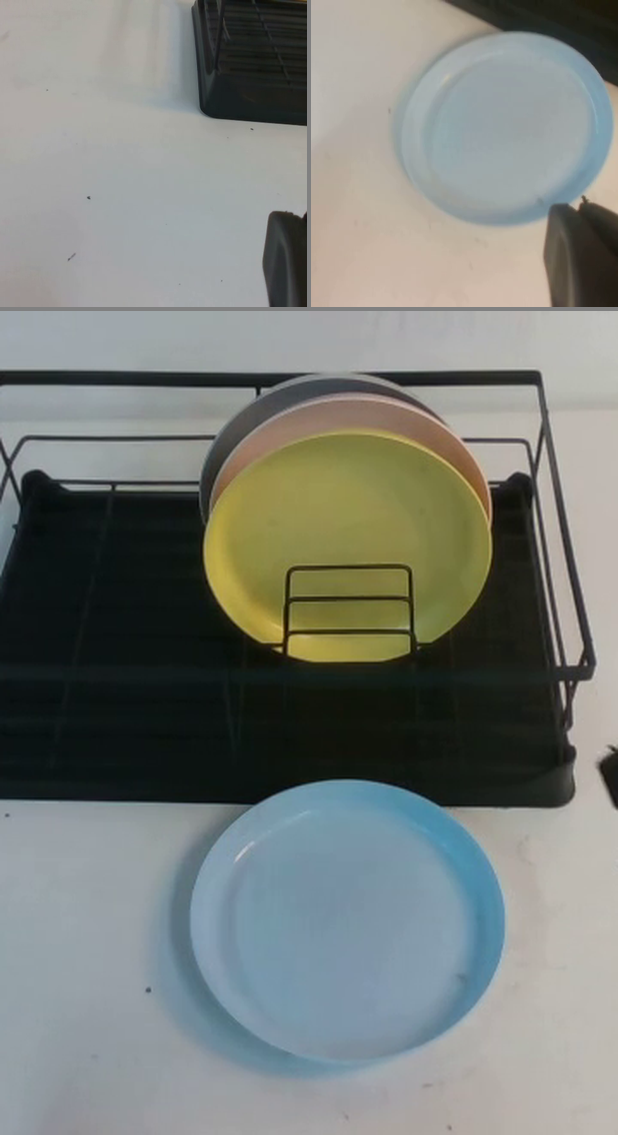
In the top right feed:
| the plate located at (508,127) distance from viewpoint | 0.367 metres |
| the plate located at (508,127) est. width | 0.190 metres |
